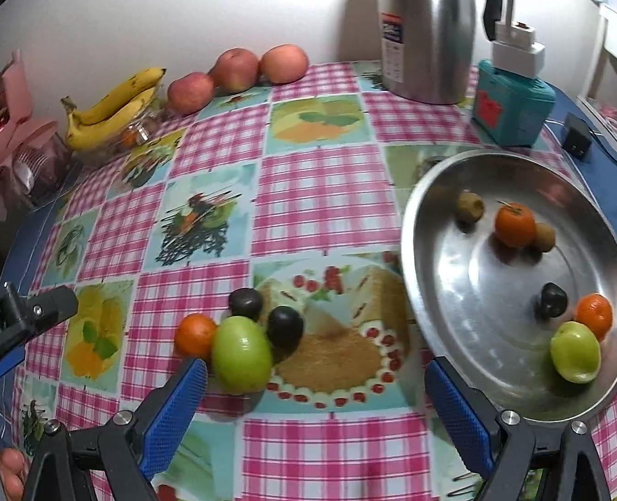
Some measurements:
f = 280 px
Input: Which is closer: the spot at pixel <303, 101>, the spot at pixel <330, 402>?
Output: Comparing the spot at pixel <303, 101> and the spot at pixel <330, 402>, the smaller distance from the camera belongs to the spot at pixel <330, 402>.
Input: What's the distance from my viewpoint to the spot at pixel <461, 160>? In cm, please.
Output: The picture puts the spot at pixel <461, 160> at a depth of 19.9 cm.
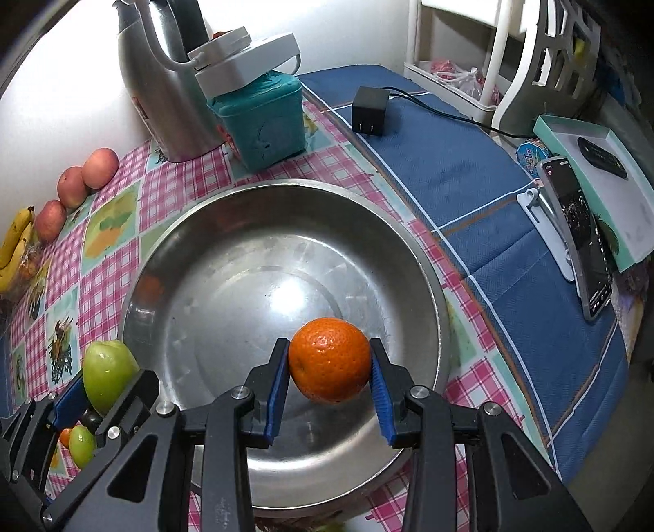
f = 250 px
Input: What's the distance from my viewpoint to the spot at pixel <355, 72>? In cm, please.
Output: The picture puts the spot at pixel <355, 72> at a depth of 33.4 cm.
